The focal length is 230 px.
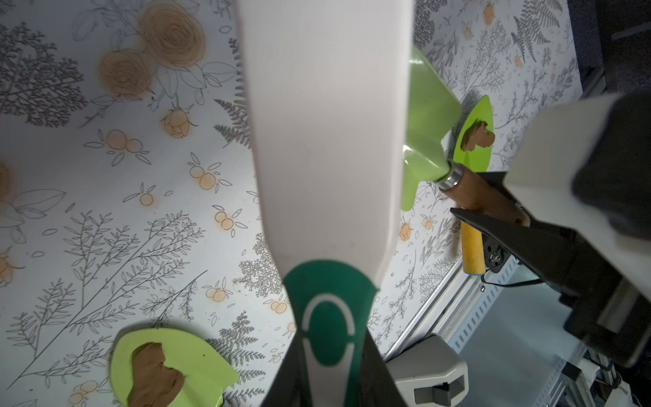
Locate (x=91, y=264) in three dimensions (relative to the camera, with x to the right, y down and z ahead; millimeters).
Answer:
(-170, 42, 164)

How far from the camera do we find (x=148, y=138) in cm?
16.6

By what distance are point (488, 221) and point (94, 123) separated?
10.99 inches

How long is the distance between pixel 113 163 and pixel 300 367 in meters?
0.19

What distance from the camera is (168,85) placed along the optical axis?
0.545ft

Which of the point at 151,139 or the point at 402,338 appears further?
the point at 402,338

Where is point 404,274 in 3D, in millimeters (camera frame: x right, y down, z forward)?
(96, 86, 292)

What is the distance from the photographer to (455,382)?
0.28 m

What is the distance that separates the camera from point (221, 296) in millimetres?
203

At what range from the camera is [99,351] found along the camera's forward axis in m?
0.17

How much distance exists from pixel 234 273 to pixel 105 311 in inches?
3.60

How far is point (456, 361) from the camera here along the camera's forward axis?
0.956 ft

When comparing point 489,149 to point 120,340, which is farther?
point 489,149

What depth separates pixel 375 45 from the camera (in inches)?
1.62

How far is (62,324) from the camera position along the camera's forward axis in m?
0.16

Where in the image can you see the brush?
(328, 122)

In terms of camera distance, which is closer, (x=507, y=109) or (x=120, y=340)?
(x=120, y=340)

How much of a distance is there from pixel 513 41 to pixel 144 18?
16.38 inches
